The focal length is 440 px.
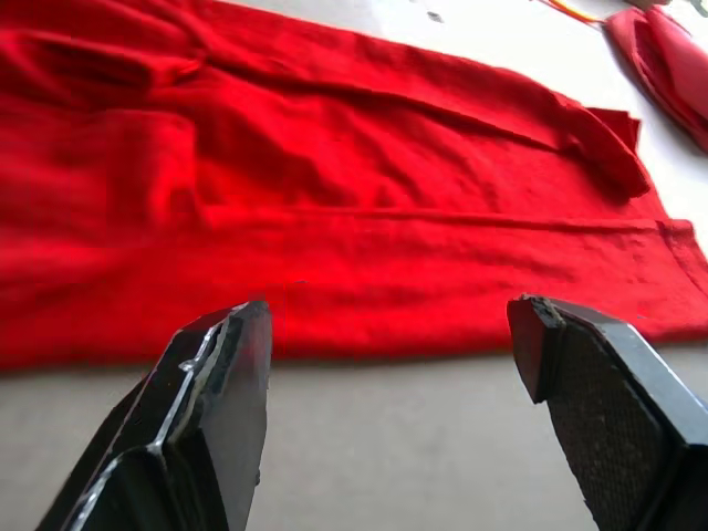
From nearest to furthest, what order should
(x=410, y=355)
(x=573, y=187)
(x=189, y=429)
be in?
(x=189, y=429), (x=410, y=355), (x=573, y=187)

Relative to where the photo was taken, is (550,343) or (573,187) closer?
(550,343)

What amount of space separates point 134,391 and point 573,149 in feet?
1.134

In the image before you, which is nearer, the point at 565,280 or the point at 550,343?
the point at 550,343

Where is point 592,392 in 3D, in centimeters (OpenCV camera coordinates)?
(4.0, 2.2, 7.2)

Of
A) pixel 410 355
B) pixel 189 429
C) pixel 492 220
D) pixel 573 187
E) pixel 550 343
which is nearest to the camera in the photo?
pixel 189 429

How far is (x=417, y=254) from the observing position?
0.723 feet

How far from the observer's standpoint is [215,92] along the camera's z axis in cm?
22.2

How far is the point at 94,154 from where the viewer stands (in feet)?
0.594

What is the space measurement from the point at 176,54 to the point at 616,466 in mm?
259

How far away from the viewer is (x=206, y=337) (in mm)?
74

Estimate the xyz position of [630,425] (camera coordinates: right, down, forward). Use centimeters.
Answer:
(4.0, 2.4, 6.3)

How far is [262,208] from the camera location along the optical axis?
0.658 feet

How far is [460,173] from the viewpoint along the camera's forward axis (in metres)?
0.269

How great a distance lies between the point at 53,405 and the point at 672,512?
0.159 m

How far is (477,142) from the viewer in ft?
0.967

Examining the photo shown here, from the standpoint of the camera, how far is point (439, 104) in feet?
0.957

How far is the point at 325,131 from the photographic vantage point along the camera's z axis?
9.70 inches

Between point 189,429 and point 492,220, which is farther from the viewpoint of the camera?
point 492,220

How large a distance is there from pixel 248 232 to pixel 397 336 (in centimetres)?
8.0

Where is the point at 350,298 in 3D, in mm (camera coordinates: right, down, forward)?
(-2, 16, 194)

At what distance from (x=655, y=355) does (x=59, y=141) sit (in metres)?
0.218

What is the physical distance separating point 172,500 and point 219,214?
14.2 cm
